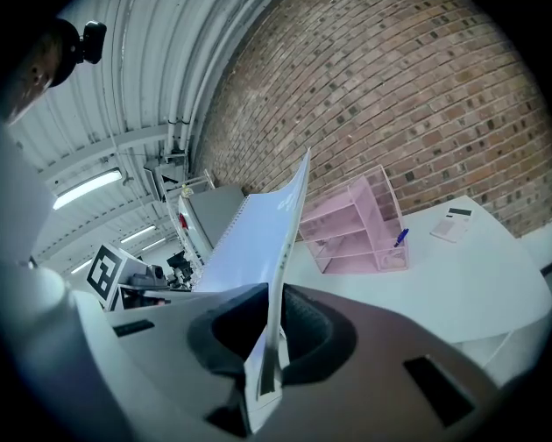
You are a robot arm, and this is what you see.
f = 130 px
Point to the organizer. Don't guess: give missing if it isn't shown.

x=354, y=226

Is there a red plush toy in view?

No

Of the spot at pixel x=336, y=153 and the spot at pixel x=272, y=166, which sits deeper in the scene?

spot at pixel x=272, y=166

